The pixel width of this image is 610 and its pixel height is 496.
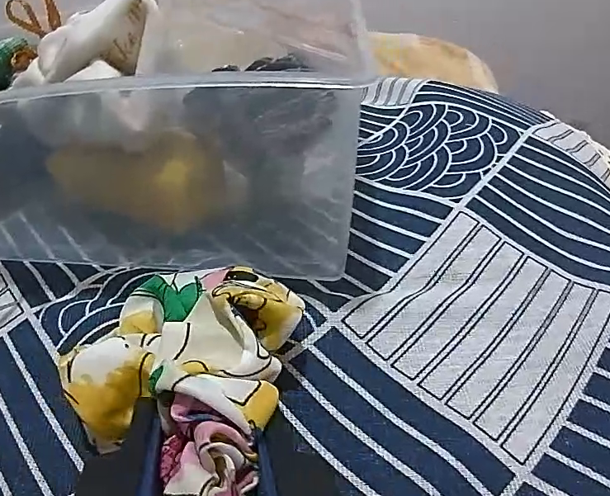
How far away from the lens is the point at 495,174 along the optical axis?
203 millimetres

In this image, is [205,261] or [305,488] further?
[205,261]

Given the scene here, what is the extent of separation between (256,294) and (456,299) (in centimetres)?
6.9

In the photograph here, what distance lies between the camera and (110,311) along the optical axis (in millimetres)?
153

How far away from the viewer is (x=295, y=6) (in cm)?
25.5

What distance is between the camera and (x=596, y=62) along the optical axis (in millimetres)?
1444

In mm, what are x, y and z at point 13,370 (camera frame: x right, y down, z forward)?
(-89, 37, 136)

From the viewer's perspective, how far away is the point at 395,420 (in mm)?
125

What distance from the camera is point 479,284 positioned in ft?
0.53

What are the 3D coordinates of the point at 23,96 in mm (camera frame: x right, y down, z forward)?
(-80, -47, 129)

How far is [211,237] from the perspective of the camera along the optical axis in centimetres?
16.0

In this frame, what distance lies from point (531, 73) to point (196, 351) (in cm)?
169.4

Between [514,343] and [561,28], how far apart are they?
1651 millimetres

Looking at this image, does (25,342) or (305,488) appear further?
(25,342)

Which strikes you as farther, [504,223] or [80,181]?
[504,223]

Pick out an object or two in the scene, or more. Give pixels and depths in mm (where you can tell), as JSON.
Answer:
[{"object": "cloth-covered table", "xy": [546, 323], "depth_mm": 147}, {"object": "clear plastic bin", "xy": [133, 175]}, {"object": "floral scrunchie", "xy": [191, 356], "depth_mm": 108}]

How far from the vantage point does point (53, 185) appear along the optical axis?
150 mm

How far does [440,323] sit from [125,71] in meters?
0.13
